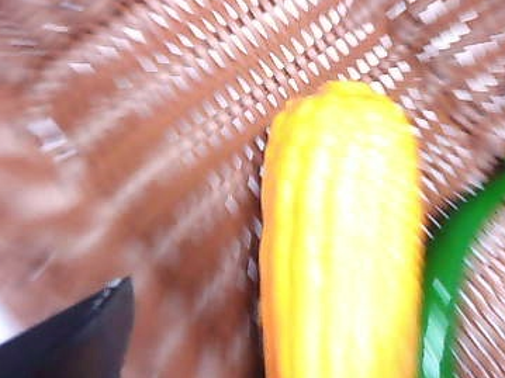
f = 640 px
Tell me the end-effector-frame translation to the green cucumber at [450, 308]. (in centimeters) Leave out the unit. Use signs: + is right and down and forward.

3.7, 5.7, 8.5

